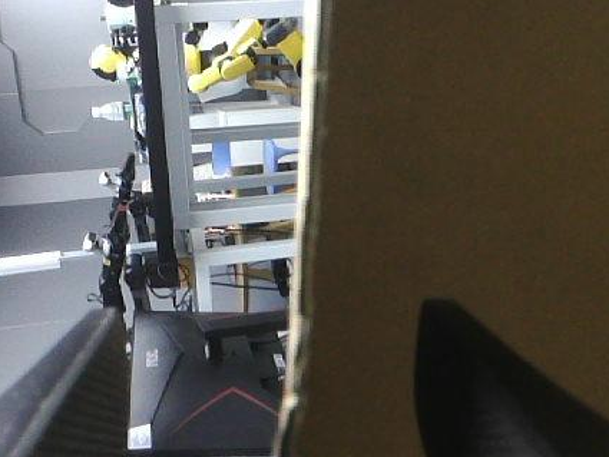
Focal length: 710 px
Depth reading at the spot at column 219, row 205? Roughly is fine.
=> Around 2.2 m.
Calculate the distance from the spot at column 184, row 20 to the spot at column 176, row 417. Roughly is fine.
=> Around 1.0 m.
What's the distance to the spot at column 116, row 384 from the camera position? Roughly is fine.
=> Around 0.1 m.
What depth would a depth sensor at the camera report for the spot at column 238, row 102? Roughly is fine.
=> Around 4.5 m.
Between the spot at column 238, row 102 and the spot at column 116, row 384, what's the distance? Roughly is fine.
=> Around 4.4 m.
